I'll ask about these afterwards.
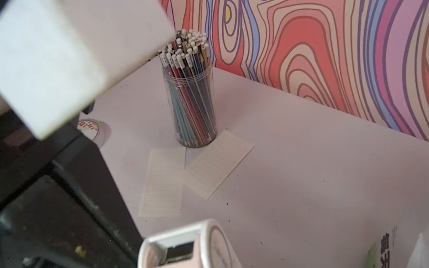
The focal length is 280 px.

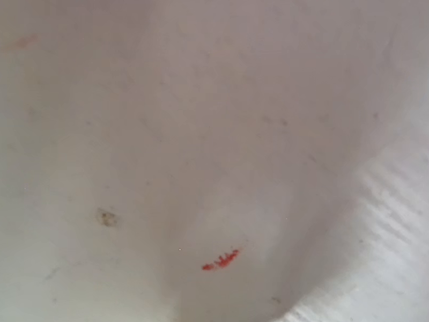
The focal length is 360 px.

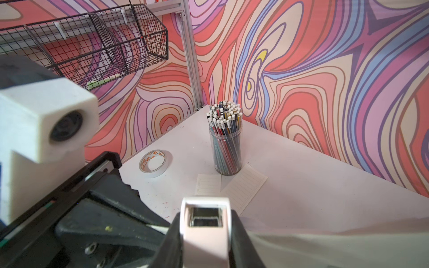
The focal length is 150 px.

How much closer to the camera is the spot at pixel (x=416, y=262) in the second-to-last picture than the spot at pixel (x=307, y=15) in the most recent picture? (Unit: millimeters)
251 mm

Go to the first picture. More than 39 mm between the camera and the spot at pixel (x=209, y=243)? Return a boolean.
True

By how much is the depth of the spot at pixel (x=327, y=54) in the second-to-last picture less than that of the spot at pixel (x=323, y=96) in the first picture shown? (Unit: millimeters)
530 mm

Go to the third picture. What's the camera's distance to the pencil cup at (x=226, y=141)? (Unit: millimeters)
358 mm

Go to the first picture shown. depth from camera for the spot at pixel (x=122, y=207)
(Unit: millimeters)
121 mm

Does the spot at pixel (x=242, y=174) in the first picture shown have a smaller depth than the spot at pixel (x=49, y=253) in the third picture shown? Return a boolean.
False

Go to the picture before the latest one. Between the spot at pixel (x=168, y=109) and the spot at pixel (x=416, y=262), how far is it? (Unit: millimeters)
76 mm

